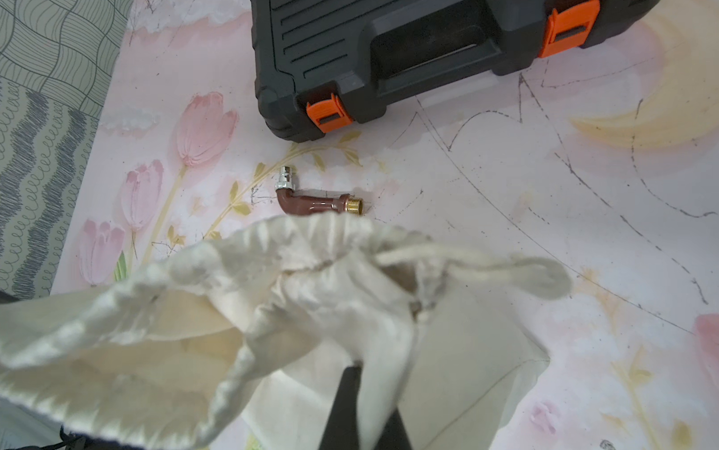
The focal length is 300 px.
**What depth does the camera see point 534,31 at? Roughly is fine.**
24 centimeters

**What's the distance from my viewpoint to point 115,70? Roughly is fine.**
53 centimeters

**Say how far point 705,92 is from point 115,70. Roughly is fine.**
80 centimeters

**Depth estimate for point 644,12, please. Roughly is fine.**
24 centimeters

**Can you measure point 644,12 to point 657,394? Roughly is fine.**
29 centimeters

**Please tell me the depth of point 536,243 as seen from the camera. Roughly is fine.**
28 centimeters

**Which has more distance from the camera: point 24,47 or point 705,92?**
point 24,47

